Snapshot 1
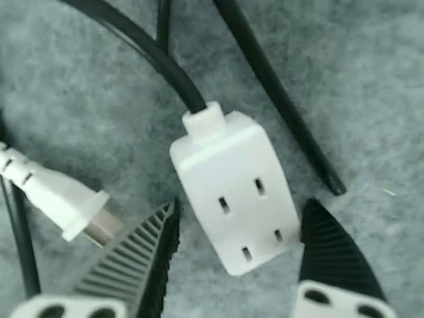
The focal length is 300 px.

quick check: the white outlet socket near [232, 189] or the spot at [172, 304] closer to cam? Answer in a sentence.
For the white outlet socket near [232, 189] versus the spot at [172, 304], closer to the camera is the white outlet socket near [232, 189].
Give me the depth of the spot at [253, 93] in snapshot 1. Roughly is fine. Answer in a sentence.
From the lens, the spot at [253, 93] in snapshot 1 is about 0.11 metres away.
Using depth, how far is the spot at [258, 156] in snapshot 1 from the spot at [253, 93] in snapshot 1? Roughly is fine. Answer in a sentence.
Between the spot at [258, 156] in snapshot 1 and the spot at [253, 93] in snapshot 1, the distance is 0.03 metres.
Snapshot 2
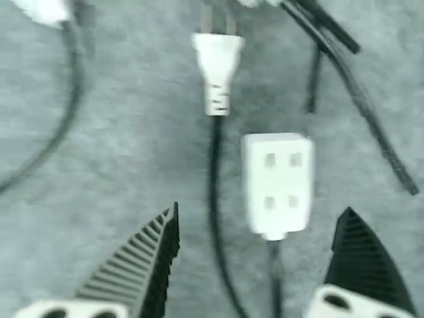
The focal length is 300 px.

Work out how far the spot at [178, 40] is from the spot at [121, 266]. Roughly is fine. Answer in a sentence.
Measured in 3D, the distance from the spot at [178, 40] to the spot at [121, 266] is 0.10 metres.
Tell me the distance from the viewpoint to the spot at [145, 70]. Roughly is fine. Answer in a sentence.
The picture puts the spot at [145, 70] at a depth of 0.14 metres.
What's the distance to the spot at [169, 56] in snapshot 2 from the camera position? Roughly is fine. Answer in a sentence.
The spot at [169, 56] in snapshot 2 appears at a camera distance of 0.14 metres.
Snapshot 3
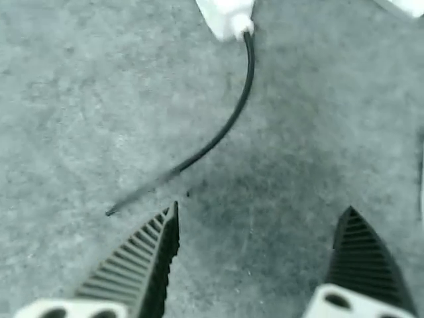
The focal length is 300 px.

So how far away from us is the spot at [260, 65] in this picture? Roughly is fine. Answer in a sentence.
The picture puts the spot at [260, 65] at a depth of 0.14 metres.
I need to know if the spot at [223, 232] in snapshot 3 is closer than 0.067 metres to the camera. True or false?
False
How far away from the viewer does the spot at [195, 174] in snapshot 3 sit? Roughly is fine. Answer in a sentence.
Relative to the camera, the spot at [195, 174] in snapshot 3 sits at a depth of 0.14 metres.
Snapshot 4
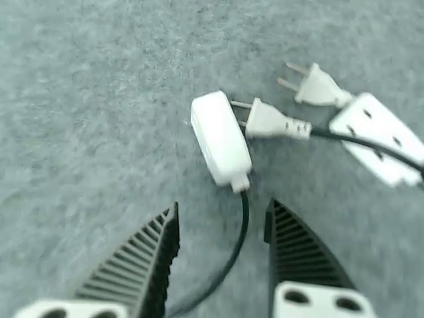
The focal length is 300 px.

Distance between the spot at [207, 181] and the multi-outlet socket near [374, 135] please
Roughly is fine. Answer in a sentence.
The vector from the spot at [207, 181] to the multi-outlet socket near [374, 135] has a length of 0.09 metres.
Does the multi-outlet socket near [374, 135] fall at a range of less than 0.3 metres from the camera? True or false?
True
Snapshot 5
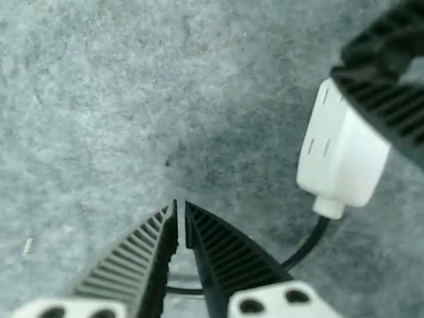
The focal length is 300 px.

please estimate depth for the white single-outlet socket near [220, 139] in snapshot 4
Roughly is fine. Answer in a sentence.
The white single-outlet socket near [220, 139] in snapshot 4 is at a depth of 0.15 metres.
